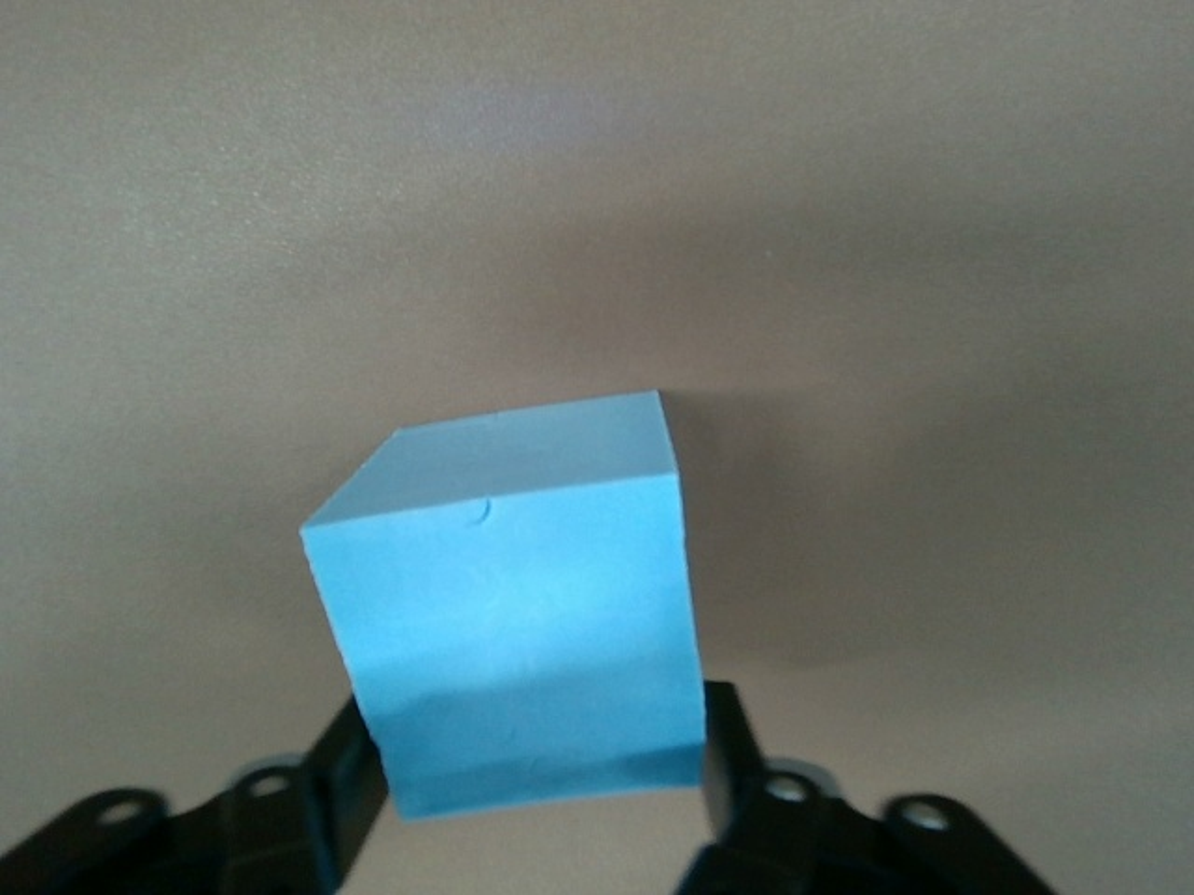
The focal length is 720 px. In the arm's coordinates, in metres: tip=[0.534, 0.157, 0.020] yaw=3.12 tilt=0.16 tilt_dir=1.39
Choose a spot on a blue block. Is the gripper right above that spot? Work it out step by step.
Blue block: at (499, 567)
Spot straight below the gripper: (554, 713)
Error right in the picture ≈ -0.005 m
Error up in the picture ≈ 0.052 m
Picture right, in the arm's axes = (cos(yaw), sin(yaw)) = (cos(3.12), sin(3.12)) = (-1.000, 0.022)
Picture up, in the arm's axes = (-sin(yaw), cos(yaw)) = (-0.022, -1.000)
Move = error right * picture right + error up * picture up = -0.005 * (-1.000, 0.022) + 0.052 * (-0.022, -1.000) = (0.004, -0.052) m
Target = tip + move = (0.534, 0.157) + (0.004, -0.052) = (0.538, 0.105) m
Length of the move = sqrt(0.004^2 + (-0.052)^2) = 0.052 m
Lined up (within 0.02 m)? 0.052 >= 0.02, so no
